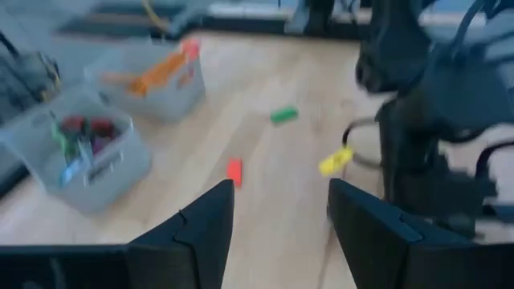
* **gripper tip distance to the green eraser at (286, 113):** 36.4 cm
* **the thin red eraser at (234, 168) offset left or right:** left 4.7 cm
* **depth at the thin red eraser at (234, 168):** 39.2 cm
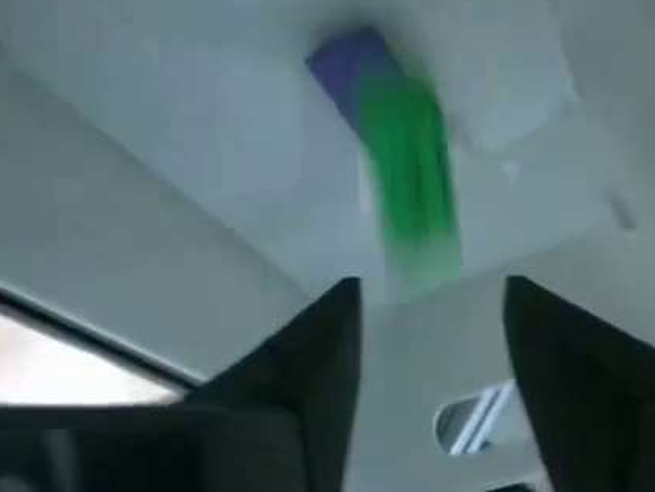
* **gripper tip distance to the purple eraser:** 7.2 cm
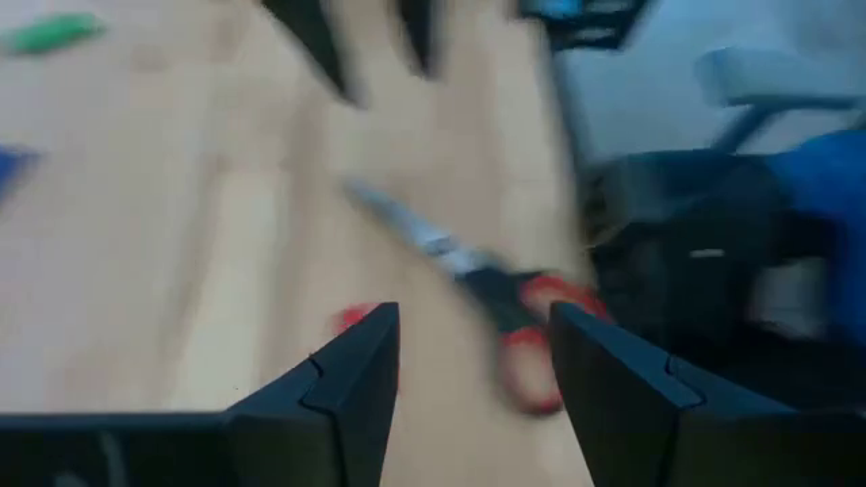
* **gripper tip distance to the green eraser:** 36.4 cm
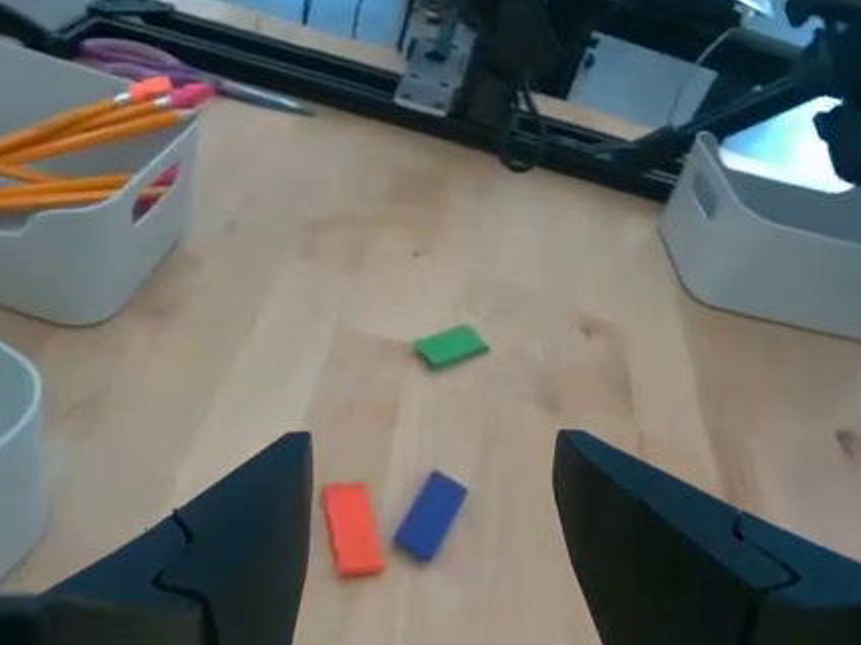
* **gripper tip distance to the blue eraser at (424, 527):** 20.6 cm
